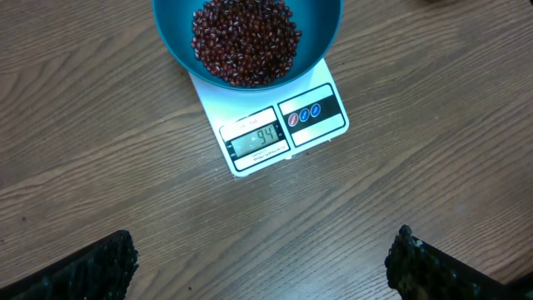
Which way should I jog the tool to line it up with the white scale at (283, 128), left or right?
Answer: I'm going with right.
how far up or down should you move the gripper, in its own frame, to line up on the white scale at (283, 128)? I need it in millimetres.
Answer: The gripper should go 44 mm down.
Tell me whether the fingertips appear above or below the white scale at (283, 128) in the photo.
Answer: In the photo, the fingertips are below the white scale at (283, 128).
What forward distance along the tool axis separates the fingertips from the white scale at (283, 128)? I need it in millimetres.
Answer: 225 mm ahead.
